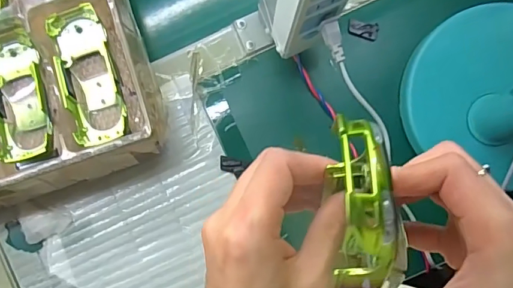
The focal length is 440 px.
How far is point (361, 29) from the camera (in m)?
0.48
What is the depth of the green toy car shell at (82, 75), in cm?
42.6
